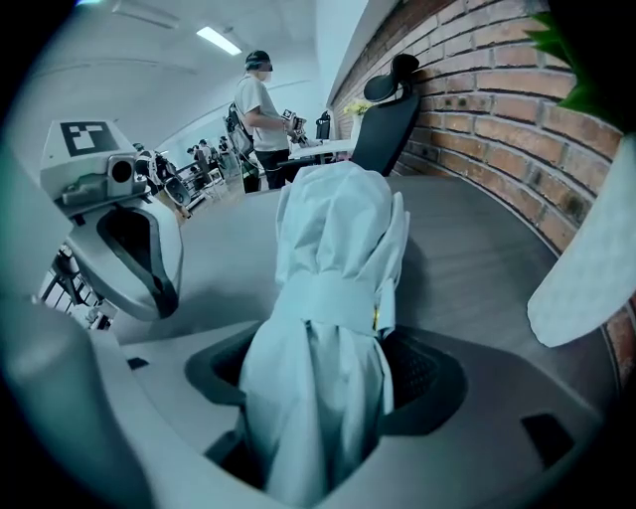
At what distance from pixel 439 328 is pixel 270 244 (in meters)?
0.21

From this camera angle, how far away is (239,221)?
279 mm

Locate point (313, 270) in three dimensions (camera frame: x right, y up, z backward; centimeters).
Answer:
(-0.3, -1.1, -8.5)

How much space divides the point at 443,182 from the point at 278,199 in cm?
40.4

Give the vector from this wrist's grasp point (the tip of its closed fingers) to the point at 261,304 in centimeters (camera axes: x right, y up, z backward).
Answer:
(-4.8, 0.0, -3.1)

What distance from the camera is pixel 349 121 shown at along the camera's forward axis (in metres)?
1.66

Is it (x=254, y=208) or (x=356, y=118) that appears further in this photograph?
(x=356, y=118)

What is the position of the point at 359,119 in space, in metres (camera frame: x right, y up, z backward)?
(0.273, 0.870, -0.792)

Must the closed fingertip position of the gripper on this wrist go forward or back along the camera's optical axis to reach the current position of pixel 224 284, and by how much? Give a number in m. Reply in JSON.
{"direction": "forward", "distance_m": 0.056}

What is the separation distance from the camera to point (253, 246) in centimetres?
20.9

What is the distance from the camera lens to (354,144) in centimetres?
87.9

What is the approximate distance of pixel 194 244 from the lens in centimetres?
24.8

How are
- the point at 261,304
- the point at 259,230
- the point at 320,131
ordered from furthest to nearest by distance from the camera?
the point at 320,131 > the point at 259,230 > the point at 261,304

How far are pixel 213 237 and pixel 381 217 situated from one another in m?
0.29

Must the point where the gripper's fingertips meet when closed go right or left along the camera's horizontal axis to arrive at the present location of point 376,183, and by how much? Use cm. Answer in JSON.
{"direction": "right", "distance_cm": 4.6}

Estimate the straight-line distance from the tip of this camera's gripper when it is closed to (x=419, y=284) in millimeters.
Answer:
107

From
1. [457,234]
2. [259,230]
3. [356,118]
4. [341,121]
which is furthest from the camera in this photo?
[341,121]

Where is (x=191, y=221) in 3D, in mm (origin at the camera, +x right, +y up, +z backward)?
(-361, 84, -349)

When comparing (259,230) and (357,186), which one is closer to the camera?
(357,186)

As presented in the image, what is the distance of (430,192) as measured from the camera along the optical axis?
25.4 cm

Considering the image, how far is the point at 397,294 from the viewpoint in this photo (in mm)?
123

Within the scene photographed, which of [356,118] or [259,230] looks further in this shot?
[356,118]

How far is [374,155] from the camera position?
0.49m

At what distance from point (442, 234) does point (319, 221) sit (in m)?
0.18

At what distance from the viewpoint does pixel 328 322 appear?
0.07 m

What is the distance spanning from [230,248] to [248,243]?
1.31 inches
